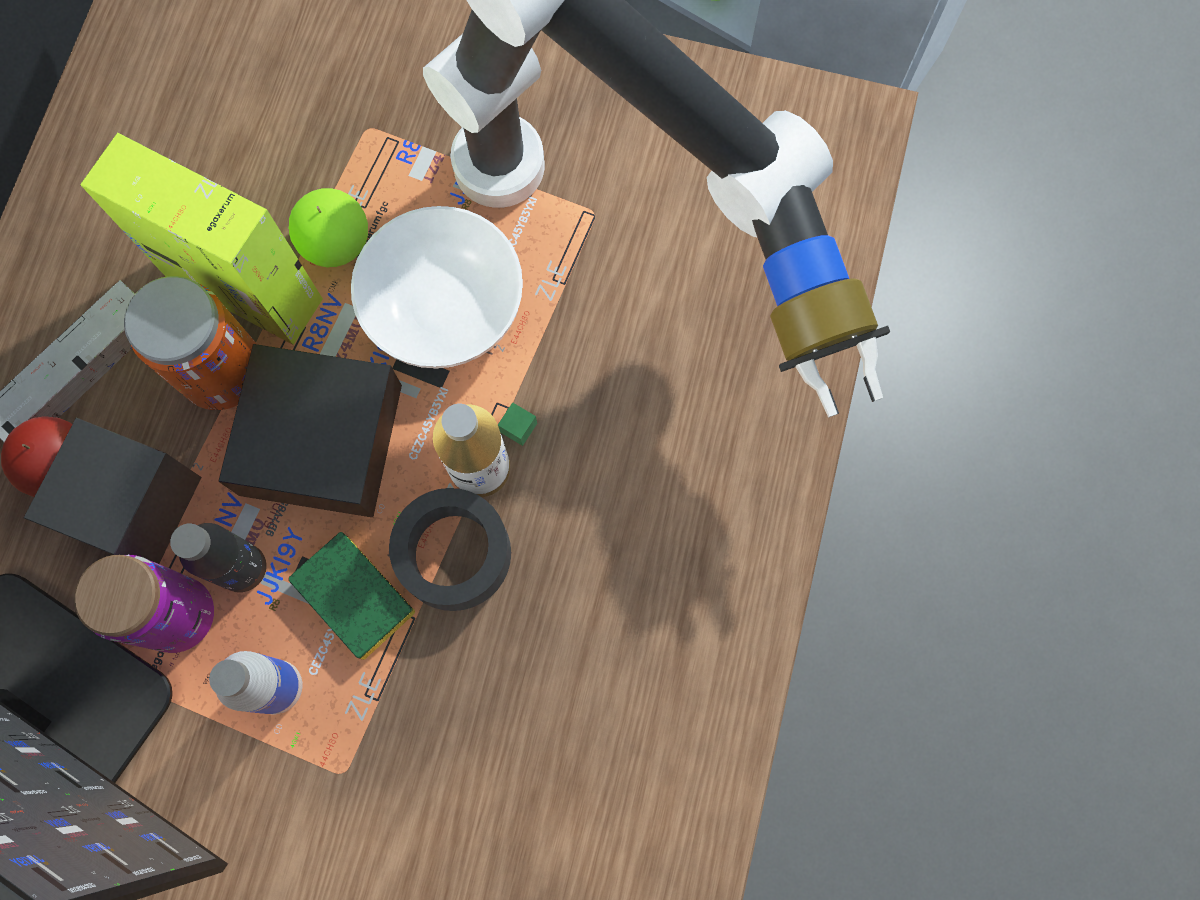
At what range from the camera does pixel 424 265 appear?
3.962ft

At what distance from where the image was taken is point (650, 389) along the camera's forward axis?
3.869 ft

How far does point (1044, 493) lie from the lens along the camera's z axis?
1.80m

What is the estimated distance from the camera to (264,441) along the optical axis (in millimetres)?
1099

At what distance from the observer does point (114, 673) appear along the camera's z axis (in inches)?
43.31

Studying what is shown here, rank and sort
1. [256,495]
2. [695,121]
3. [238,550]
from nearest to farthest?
[695,121] → [238,550] → [256,495]

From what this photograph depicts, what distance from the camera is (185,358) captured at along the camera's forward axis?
103.6 centimetres

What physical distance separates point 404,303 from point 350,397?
0.14 m

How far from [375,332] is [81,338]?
29.2 centimetres

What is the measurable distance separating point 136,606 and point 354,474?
8.84 inches

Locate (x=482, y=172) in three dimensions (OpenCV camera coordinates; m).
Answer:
(-0.122, -0.287, 1.200)

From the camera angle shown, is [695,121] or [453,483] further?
[453,483]

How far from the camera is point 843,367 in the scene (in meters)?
1.18

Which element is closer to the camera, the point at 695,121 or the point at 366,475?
the point at 695,121

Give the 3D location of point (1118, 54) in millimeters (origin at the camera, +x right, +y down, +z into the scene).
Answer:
(893, -681, 1995)

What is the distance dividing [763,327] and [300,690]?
0.58m

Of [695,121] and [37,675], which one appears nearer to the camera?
[695,121]

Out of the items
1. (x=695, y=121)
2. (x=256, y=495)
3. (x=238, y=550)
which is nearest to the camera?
(x=695, y=121)

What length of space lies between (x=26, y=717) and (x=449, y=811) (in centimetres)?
39.2

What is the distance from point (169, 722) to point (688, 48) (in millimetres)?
883

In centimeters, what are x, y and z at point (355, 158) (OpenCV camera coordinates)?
(-26.3, -31.3, 124.5)

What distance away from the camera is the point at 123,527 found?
104.4 centimetres

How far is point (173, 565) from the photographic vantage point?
44.72 inches
